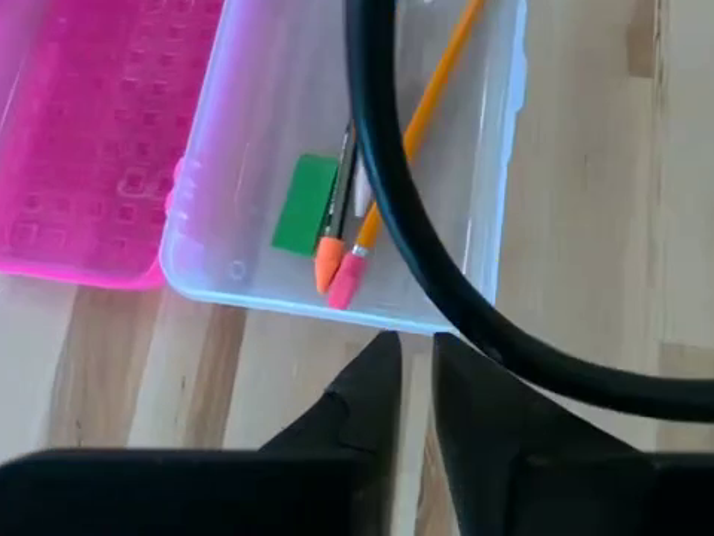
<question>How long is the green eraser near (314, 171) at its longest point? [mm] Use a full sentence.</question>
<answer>The true length of the green eraser near (314, 171), not its pixel size, is 47 millimeters.</answer>
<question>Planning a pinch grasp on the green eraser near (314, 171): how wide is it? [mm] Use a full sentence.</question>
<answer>Measured across, the green eraser near (314, 171) comes to 19 millimeters.</answer>
